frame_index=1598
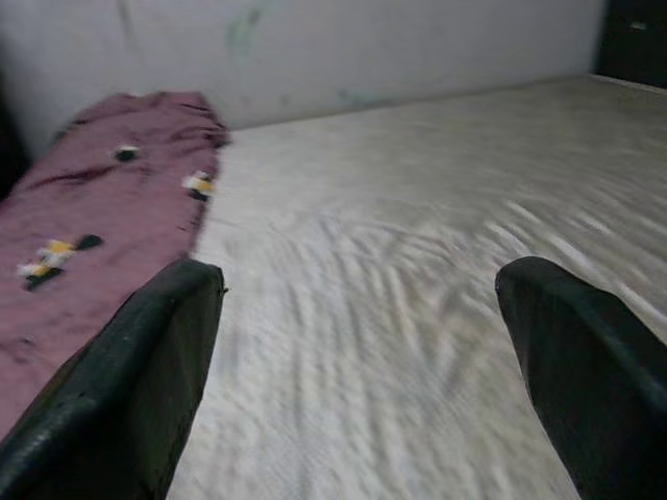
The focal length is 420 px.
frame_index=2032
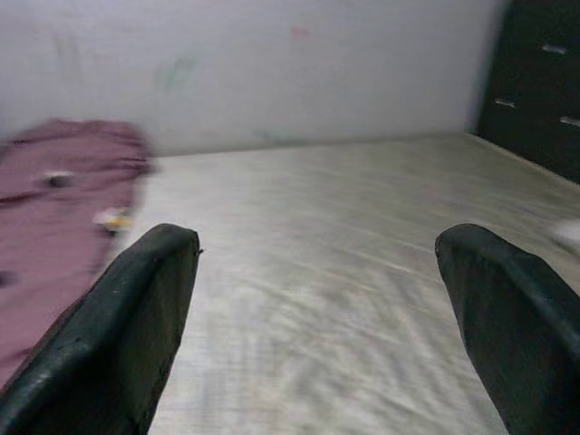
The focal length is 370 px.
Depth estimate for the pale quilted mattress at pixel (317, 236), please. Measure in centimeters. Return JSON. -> {"answer_cm": 82.7}
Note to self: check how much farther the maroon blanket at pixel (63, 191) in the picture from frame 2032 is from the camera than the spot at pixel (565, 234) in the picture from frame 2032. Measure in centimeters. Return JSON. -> {"answer_cm": 17.5}
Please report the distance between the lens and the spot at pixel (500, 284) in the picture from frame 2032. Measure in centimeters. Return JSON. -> {"answer_cm": 7.7}
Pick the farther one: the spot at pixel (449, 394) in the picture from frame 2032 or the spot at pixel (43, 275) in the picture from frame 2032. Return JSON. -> {"answer": "spot at pixel (43, 275) in the picture from frame 2032"}
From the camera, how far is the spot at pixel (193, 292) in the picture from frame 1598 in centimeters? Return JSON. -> {"answer_cm": 8.2}
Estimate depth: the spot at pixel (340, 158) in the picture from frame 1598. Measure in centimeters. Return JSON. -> {"answer_cm": 97.0}
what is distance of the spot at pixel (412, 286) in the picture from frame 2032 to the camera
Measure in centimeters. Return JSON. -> {"answer_cm": 67.9}
